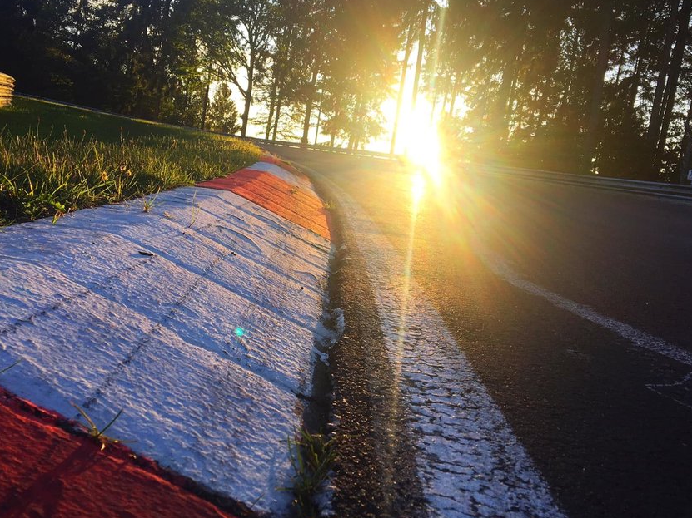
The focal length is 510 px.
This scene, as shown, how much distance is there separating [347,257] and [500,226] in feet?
12.4

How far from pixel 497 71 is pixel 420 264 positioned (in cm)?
3382

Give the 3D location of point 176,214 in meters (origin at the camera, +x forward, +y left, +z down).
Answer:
(3.90, 1.32, -0.35)

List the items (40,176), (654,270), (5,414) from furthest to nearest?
(654,270), (40,176), (5,414)

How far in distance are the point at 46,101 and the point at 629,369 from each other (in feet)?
107

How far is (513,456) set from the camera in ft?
5.88

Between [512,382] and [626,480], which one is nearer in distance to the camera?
[626,480]

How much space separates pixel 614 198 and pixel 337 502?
1457 centimetres

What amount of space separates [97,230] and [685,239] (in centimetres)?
799

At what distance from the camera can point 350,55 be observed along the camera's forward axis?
4652cm

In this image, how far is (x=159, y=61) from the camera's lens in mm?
51363

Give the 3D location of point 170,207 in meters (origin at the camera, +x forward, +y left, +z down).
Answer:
(4.11, 1.44, -0.42)

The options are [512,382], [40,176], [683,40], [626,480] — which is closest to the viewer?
[626,480]

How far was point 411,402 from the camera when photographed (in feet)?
7.00

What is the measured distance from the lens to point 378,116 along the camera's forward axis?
180ft

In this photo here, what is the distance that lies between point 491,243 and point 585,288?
1.97 metres

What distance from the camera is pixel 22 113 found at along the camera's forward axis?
15651mm

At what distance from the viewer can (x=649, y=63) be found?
33687 mm

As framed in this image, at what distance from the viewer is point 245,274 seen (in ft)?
10.9

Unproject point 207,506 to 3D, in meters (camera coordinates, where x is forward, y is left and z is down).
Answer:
(1.31, 0.35, 0.63)

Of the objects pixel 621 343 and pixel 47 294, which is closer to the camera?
pixel 47 294

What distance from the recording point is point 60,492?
46.7 inches

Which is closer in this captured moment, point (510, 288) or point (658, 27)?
point (510, 288)
